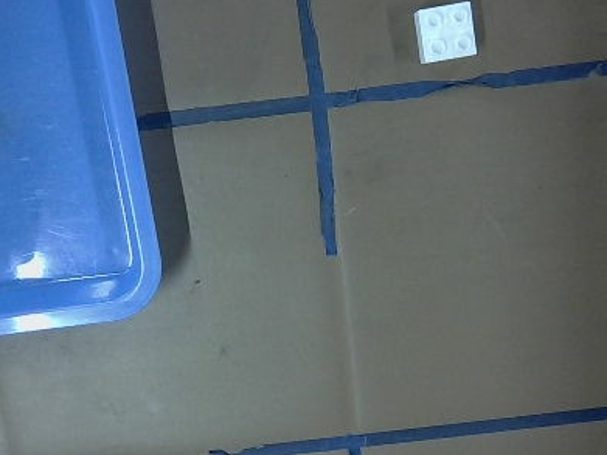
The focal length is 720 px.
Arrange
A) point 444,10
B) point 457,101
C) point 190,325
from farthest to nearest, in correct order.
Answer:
point 190,325, point 457,101, point 444,10

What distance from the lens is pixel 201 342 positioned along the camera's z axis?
19.59 inches

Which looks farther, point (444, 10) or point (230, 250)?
point (230, 250)

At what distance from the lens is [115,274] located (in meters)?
0.487

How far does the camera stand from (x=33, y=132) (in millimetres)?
468

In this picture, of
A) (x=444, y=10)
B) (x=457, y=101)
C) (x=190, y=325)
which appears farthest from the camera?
(x=190, y=325)

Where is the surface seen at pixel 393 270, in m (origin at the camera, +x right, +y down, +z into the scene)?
(0.061, 0.029, 0.485)

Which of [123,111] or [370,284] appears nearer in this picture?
[123,111]

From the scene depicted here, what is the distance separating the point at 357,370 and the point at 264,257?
0.103 m

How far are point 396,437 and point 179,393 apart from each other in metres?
0.156

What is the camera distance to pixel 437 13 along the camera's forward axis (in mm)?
430

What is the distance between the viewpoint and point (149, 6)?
0.451m

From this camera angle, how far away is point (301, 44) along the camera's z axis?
455mm

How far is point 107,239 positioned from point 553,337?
31.0 centimetres

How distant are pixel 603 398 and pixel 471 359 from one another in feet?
0.326

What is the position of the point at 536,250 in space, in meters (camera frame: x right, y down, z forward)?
(0.157, 0.016, 0.481)

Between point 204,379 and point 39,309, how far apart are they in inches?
4.67

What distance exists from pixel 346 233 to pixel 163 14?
181 millimetres

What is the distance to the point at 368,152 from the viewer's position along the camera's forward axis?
469 mm

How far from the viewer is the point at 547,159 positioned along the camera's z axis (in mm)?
468

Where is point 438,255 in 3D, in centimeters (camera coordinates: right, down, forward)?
(9.1, 1.9, 48.3)

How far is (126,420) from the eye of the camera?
511 mm

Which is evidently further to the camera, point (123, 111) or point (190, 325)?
point (190, 325)
